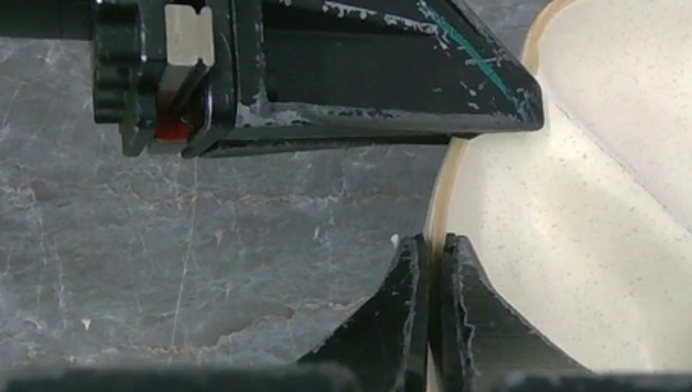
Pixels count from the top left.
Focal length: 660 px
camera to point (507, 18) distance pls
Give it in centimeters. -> 32.6 centimeters
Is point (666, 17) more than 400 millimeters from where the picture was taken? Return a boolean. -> false
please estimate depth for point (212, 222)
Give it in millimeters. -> 285 millimeters
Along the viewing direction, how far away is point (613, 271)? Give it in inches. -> 6.8 inches
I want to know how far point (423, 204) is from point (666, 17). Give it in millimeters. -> 133 millimeters
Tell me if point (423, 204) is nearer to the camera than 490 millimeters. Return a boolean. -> true
